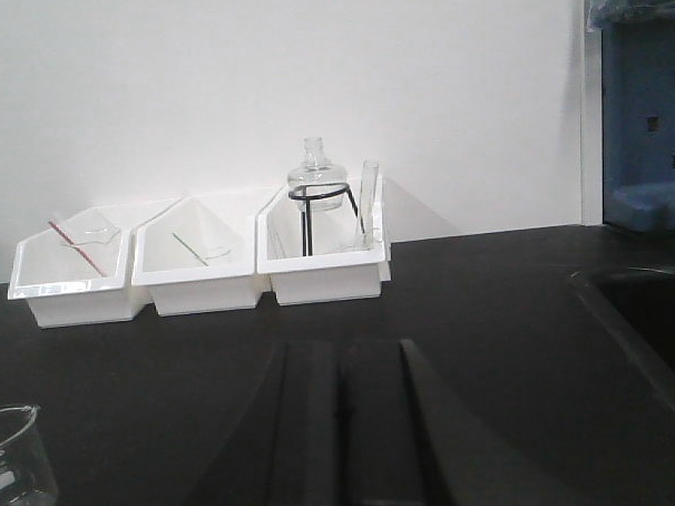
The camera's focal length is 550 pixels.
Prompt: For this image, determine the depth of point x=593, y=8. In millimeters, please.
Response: It's 673 millimeters away.

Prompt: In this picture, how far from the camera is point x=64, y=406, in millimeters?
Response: Its depth is about 515 millimeters.

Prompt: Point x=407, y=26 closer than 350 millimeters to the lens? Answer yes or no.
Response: No.

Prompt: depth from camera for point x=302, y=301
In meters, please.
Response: Roughly 0.682 meters from the viewpoint.

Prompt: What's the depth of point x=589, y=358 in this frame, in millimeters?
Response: Close to 487 millimeters.

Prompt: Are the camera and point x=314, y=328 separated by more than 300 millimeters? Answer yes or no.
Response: Yes.

